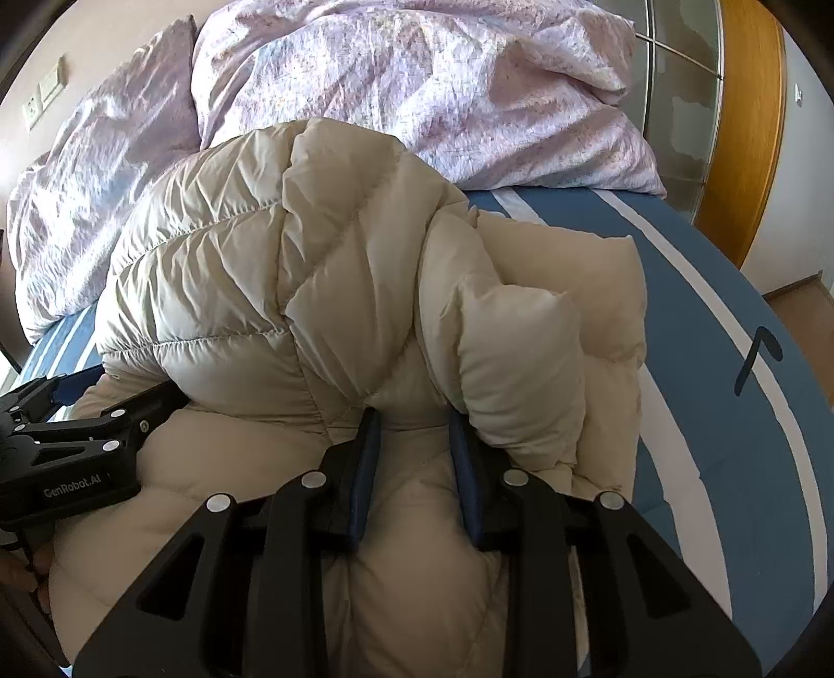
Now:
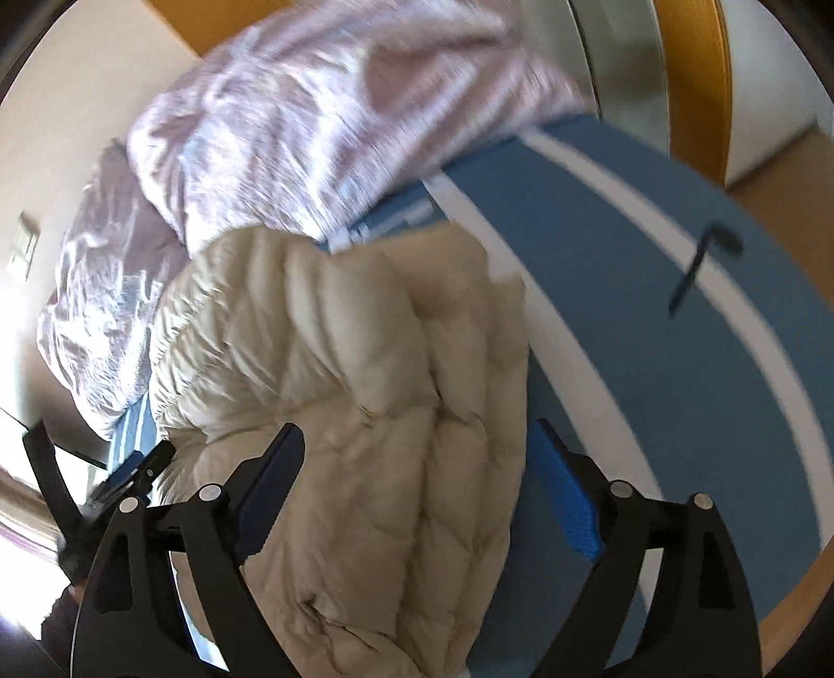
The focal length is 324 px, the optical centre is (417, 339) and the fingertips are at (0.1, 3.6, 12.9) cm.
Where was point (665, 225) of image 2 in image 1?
[728, 316]
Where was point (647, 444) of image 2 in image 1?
[718, 509]
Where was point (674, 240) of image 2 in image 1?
[735, 332]
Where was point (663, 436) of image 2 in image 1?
[730, 505]
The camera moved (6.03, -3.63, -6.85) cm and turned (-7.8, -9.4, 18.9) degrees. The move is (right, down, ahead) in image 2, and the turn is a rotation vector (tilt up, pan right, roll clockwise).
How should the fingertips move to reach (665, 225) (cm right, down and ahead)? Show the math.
In image 1: (728, 316)
Lens distortion: too large to triangulate
Estimated depth ≈ 18.9 cm
Right of the camera ≈ 19.8 cm
Down from the camera ≈ -9.0 cm
From the fingertips = (right, down, depth) − fingertips = (19.8, -9.0, 18.9) − (0.1, 3.6, 12.9) = (19.7, -12.6, 6.0) cm
Between the fingers? no
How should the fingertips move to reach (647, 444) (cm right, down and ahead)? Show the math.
In image 1: (718, 509)
Lens distortion: too large to triangulate
Estimated depth ≈ 13.8 cm
Right of the camera ≈ 12.7 cm
Down from the camera ≈ 5.8 cm
From the fingertips = (right, down, depth) − fingertips = (12.7, 5.8, 13.8) − (0.1, 3.6, 12.9) = (12.6, 2.2, 0.9) cm
Between the fingers? no
